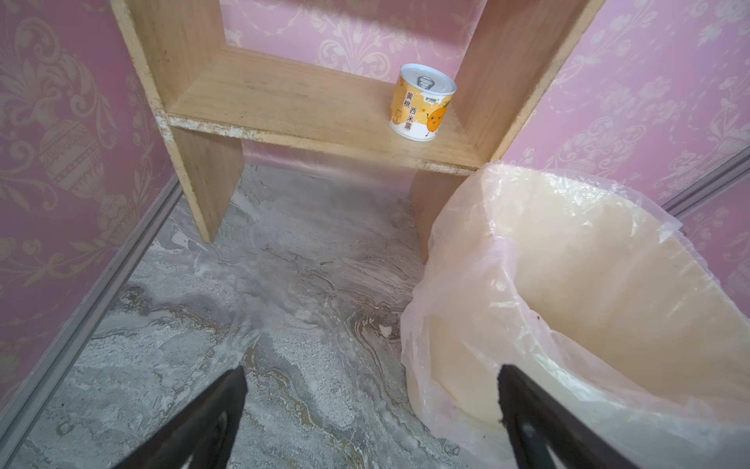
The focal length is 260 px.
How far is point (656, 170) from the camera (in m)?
0.627
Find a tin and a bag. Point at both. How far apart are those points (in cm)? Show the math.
Tin: pixel (425, 88), depth: about 31.4 cm
Bag: pixel (568, 285), depth: about 34.5 cm
Difference across the image: about 29.8 cm
Depth difference = 34.5 - 31.4 = 3.1 cm
Distance = sqrt(difference across the image^2 + depth difference^2) = sqrt(29.8^2 + 3.1^2) = 30.0 cm
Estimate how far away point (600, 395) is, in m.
0.138
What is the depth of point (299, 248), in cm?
46.5
